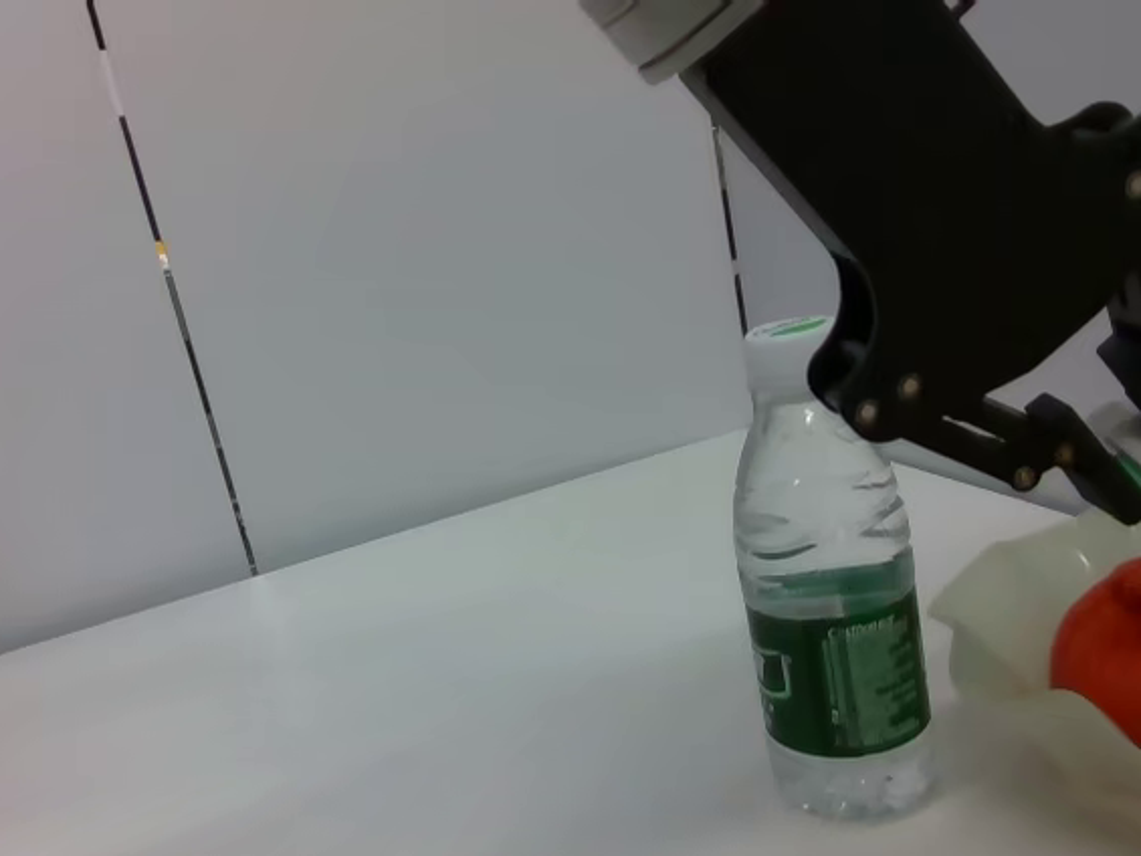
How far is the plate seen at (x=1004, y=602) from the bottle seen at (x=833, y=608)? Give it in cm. 10.9
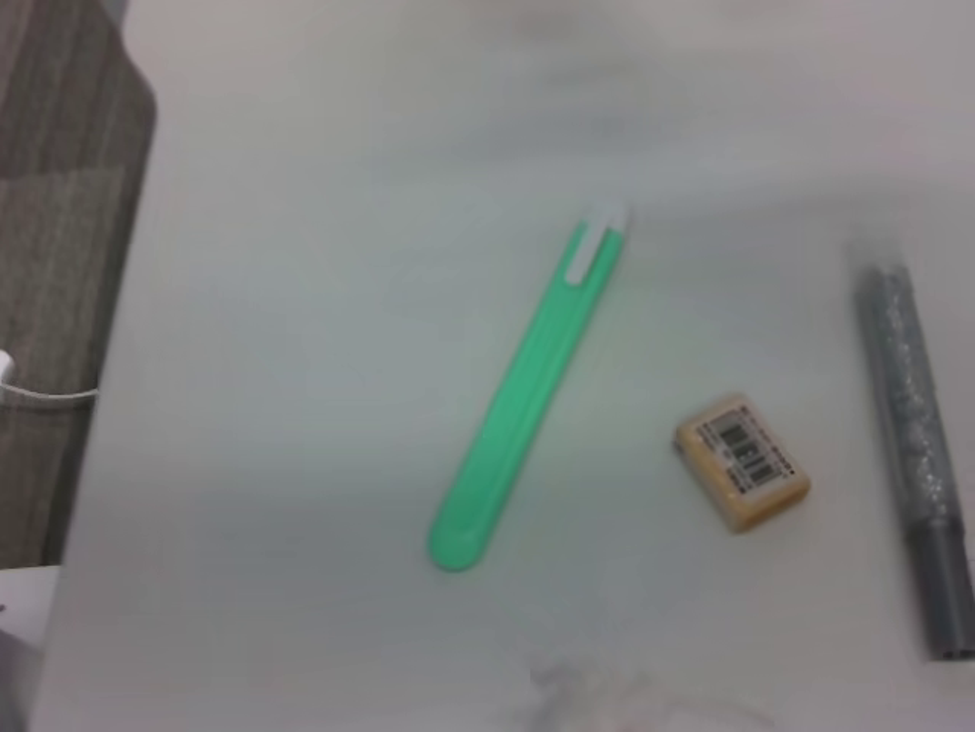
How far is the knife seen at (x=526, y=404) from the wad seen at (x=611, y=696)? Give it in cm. 8.2
